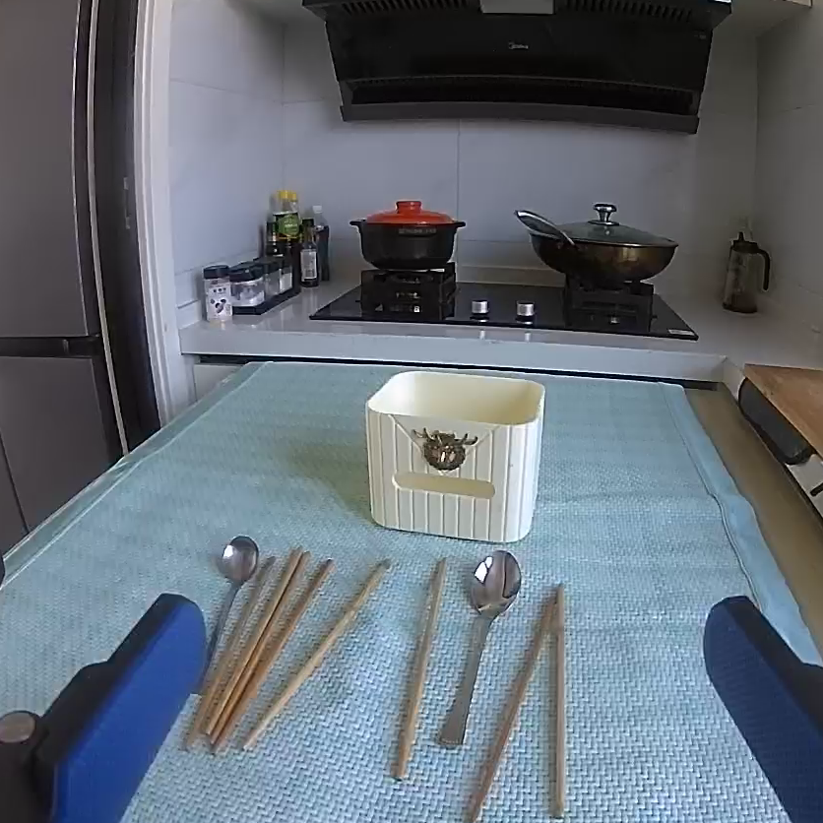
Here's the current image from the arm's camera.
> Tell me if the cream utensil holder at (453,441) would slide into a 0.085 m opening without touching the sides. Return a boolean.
False
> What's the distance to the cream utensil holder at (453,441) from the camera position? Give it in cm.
Approximately 53.8 cm.
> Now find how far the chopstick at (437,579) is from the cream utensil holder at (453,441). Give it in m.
Approximately 0.122 m.
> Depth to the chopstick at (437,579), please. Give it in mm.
Approximately 509 mm.
